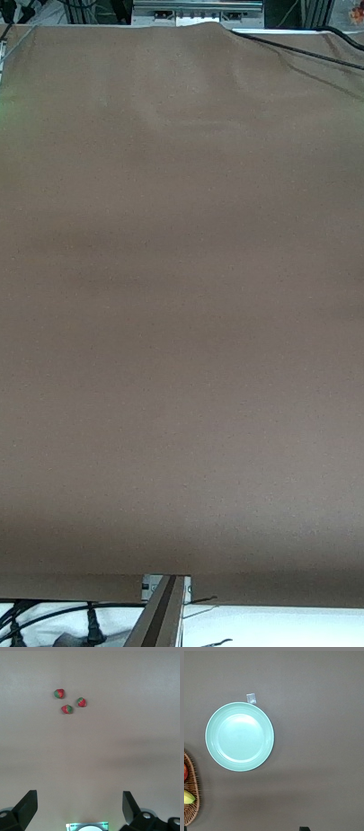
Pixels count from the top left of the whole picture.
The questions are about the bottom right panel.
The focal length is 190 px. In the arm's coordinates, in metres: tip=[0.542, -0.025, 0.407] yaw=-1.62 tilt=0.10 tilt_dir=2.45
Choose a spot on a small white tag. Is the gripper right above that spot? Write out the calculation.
Small white tag: pixel (251, 698)
Where the gripper would land: (260, 757)
Offset right in the picture ≈ -0.024 m
Offset up in the picture ≈ 0.168 m
Picture right, in the arm's axes = (cos(yaw), sin(yaw)) = (cos(-1.62), sin(-1.62)) = (-0.049, -0.999)
Picture up, in the arm's axes = (-sin(yaw), cos(yaw)) = (0.999, -0.049)
Move = offset right × picture right + offset up × picture up = -0.024 × (-0.049, -0.999) + 0.168 × (0.999, -0.049) = (0.169, 0.016) m
Target = tip + move = (0.542, -0.025) + (0.169, 0.016) = (0.711, -0.009) m
Length of the move = √(0.169² + 0.016²) = 0.170 m
Lined up (within 0.02 m)? 0.170 ≥ 0.02, so no
